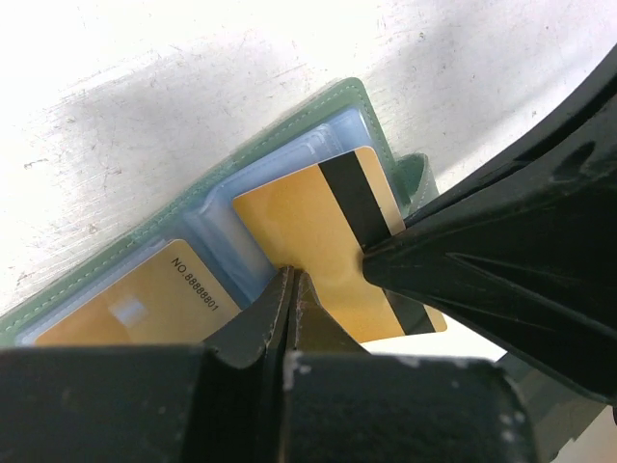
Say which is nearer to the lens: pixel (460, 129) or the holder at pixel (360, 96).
the holder at pixel (360, 96)
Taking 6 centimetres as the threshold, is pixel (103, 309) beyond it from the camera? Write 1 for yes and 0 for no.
1
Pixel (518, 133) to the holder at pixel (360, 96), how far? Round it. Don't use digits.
ten centimetres
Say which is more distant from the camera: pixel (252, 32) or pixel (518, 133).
pixel (518, 133)
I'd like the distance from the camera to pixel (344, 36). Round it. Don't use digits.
fourteen centimetres
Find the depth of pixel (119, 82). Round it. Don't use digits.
eleven centimetres
